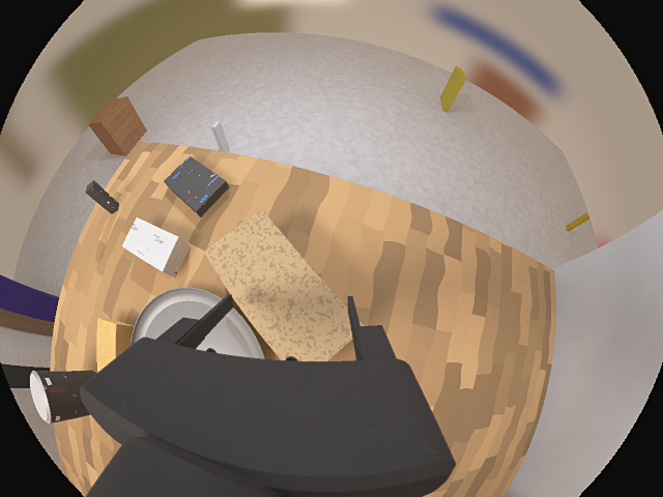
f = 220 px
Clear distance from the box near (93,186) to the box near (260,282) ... 25.3 cm
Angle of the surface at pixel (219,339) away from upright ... 90°
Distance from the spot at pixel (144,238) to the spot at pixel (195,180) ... 10.6 cm
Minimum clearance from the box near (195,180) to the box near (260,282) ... 8.1 cm
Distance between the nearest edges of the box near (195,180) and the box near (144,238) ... 4.0 cm
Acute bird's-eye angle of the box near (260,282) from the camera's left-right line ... 48°
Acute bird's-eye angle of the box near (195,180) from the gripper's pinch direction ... 35°
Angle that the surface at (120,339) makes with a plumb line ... 2°
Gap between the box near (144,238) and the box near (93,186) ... 10.1 cm
